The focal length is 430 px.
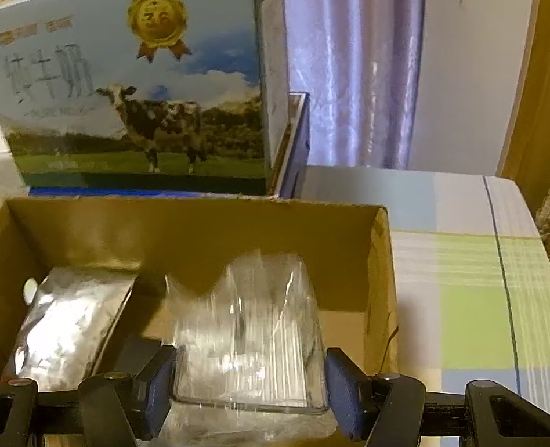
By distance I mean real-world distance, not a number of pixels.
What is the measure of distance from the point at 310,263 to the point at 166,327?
5.84 inches

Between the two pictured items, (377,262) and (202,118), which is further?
(202,118)

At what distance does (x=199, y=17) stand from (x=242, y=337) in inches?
9.15

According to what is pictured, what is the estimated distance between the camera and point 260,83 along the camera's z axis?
308mm

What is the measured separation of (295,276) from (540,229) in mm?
526

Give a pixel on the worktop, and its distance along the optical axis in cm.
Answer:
(473, 269), 42.2 cm

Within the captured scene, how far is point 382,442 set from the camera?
67 millimetres

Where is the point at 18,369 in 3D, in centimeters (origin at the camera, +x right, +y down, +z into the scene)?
(-21.4, 12.0, 30.4)

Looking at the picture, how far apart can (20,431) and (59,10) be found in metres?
0.324

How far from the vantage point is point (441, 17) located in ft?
2.895

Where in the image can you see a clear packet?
(252, 345)

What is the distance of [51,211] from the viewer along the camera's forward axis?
1.137ft

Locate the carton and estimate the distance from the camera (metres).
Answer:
[193,222], 0.337 metres

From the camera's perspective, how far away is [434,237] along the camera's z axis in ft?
1.511

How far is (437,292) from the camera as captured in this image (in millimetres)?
404

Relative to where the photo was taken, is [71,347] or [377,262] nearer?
[377,262]

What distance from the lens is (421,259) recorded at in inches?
17.22

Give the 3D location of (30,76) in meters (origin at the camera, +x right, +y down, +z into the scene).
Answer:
(-0.212, -0.133, 0.324)

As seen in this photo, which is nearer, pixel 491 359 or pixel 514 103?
pixel 491 359

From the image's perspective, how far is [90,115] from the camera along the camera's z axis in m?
0.346
